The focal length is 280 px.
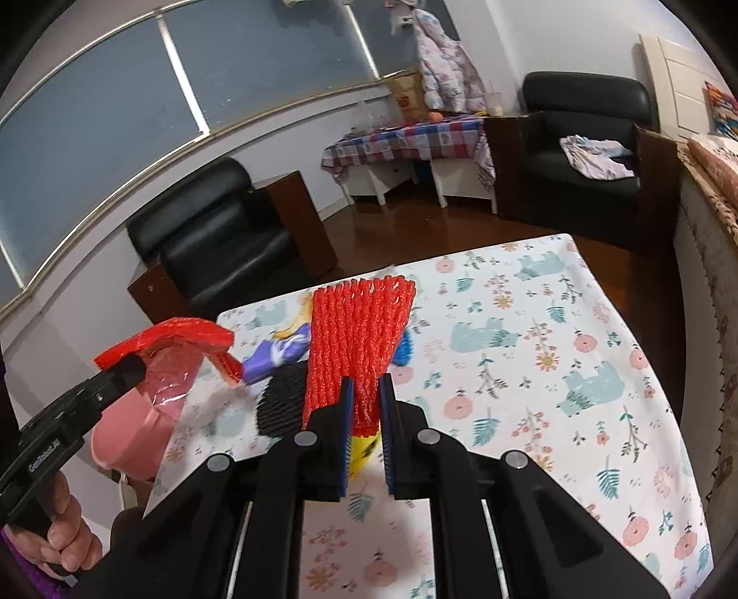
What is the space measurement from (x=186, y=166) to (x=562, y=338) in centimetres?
191.5

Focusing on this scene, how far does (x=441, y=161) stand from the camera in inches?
54.88

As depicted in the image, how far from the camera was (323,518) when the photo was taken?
0.551ft

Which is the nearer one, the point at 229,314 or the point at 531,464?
the point at 531,464

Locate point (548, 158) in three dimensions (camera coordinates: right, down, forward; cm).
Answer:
(78.6, -67.1, 91.4)

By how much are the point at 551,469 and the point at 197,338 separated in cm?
24.2

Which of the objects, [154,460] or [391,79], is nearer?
[154,460]

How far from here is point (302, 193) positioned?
1.181 m

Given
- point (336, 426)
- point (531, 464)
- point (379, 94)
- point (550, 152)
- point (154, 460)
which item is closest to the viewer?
point (531, 464)

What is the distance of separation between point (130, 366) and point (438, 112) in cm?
187.7

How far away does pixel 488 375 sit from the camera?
217mm

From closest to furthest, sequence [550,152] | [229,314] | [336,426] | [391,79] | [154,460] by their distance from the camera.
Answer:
[336,426], [154,460], [229,314], [550,152], [391,79]

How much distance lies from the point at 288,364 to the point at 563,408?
0.848 ft

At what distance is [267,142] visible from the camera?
1.616 metres

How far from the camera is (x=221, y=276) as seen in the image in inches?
42.18

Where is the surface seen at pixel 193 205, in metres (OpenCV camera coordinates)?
(-0.976, -0.602, 1.302)

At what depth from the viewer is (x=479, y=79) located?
1.198 m

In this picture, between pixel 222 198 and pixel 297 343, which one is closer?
pixel 297 343

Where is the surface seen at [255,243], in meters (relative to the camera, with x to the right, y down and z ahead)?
(-0.505, -0.309, 1.185)

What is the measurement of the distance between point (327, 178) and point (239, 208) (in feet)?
2.867

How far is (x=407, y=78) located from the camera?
134.3 cm

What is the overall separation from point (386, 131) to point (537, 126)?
0.906 metres

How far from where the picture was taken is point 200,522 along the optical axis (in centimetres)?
4.3
